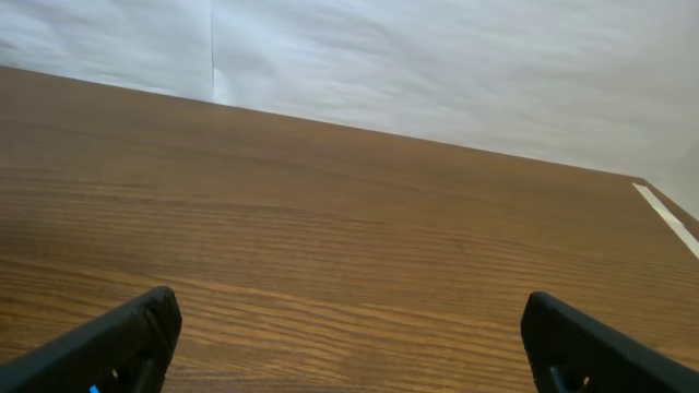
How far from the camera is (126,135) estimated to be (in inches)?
18.46

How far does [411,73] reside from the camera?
0.565m

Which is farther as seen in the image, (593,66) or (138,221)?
(593,66)

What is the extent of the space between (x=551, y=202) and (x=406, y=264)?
29.6 cm

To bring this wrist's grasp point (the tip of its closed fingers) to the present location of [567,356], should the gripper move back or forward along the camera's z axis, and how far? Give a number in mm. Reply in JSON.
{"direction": "back", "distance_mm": 22}

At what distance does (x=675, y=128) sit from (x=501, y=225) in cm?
41.9

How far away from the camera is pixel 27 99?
1.646ft

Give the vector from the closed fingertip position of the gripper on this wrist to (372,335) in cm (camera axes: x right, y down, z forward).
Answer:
(1.8, 8.0, 18.8)

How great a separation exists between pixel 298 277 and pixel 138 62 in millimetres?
487

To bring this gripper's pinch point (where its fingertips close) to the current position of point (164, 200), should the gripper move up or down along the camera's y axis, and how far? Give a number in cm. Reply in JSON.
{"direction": "up", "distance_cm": 2.9}

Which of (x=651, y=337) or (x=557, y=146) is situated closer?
(x=651, y=337)

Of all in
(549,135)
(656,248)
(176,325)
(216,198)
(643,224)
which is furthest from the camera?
(549,135)

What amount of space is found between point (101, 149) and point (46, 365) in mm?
460

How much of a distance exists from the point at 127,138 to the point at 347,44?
339 mm

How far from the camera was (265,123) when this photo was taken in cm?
57.4

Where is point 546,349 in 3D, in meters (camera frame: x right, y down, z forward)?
(0.046, 0.035, 0.083)

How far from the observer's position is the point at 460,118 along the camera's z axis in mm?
606

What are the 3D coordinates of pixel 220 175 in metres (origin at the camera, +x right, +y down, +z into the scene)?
(-0.158, -0.031, 0.434)

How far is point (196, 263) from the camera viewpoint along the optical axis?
314 mm

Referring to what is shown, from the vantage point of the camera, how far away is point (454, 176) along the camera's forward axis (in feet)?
1.765

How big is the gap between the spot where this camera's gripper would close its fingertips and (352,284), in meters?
0.234

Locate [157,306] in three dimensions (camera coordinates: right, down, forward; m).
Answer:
(-0.048, 0.027, 0.089)

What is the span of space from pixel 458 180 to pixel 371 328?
306 mm

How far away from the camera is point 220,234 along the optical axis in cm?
35.0

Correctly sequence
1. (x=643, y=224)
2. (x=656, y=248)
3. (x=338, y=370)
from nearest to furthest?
(x=338, y=370), (x=656, y=248), (x=643, y=224)

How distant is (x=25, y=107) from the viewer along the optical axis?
0.484m

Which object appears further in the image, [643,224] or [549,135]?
[549,135]
